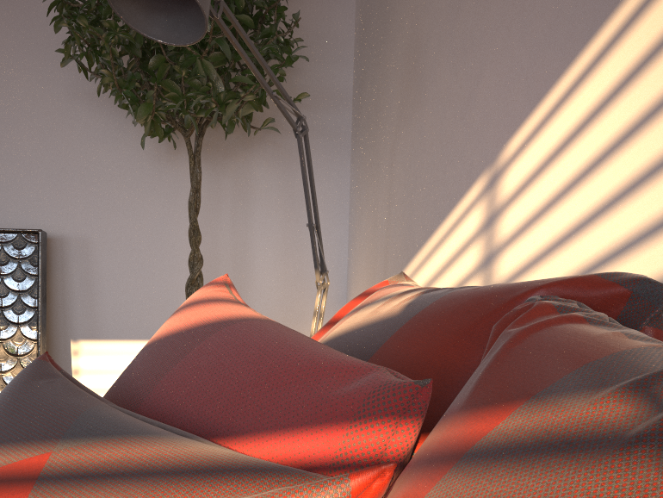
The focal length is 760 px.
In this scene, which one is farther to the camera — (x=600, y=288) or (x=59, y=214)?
(x=59, y=214)

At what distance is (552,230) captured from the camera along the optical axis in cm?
114

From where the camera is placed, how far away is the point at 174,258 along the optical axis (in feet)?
9.17

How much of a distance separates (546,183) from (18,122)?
6.92ft

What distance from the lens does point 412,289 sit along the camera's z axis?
114cm

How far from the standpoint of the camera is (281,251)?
9.36ft

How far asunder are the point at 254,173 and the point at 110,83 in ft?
2.06

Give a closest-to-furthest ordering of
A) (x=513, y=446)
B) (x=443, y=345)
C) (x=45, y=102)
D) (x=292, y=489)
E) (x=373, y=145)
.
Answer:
(x=513, y=446), (x=292, y=489), (x=443, y=345), (x=373, y=145), (x=45, y=102)

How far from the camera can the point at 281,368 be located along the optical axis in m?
0.74

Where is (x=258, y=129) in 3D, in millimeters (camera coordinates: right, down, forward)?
(-247, -403, 2640)

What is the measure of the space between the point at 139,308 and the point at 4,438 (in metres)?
2.08

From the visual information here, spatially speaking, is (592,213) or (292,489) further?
(592,213)

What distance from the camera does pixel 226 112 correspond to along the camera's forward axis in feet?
7.39

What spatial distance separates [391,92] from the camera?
2.23 m

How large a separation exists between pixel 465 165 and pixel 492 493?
1.19 metres

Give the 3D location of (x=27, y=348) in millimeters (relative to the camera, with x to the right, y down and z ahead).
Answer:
(-1014, 332, 2528)

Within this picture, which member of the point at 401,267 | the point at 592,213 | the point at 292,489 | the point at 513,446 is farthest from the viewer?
the point at 401,267

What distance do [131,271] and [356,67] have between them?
110cm

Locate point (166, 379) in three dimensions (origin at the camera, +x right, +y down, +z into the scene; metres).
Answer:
(-0.19, 0.15, 0.89)

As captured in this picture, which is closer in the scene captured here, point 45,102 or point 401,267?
point 401,267

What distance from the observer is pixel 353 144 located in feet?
9.28

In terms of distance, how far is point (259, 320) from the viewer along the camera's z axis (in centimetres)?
93

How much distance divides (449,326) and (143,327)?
2.14 meters
